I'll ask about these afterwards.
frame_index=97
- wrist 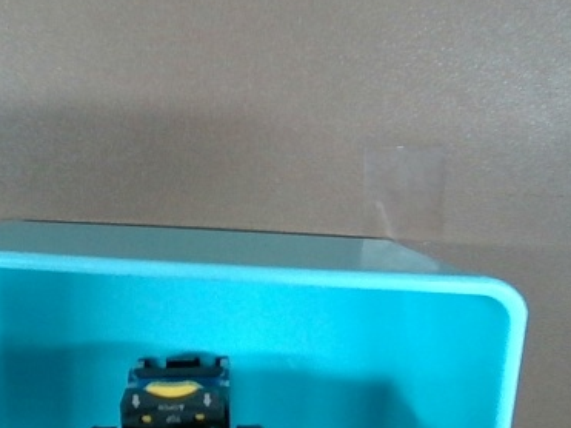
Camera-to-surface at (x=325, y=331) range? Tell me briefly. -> I'd estimate 19.1 cm.
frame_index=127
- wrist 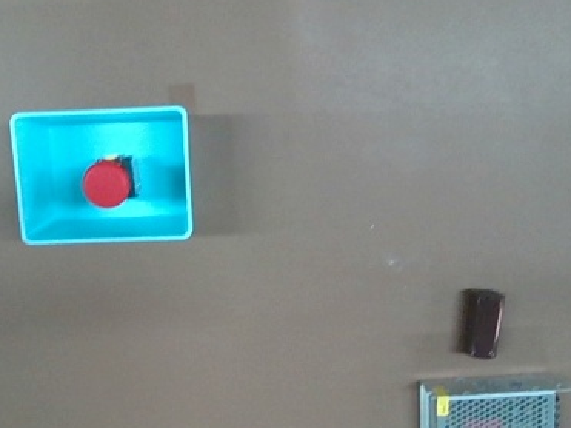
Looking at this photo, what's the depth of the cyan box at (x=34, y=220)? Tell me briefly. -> I'd estimate 49.1 cm.
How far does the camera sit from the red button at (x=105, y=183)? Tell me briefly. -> I'd say 46.8 cm.
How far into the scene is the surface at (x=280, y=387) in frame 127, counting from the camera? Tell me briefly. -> That's 59.1 cm.
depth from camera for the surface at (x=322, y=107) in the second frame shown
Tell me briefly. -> Roughly 55.3 cm from the viewpoint.
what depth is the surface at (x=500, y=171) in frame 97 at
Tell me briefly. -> Maybe 18.6 cm.
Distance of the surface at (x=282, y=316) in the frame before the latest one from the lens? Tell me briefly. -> 19.0 cm.
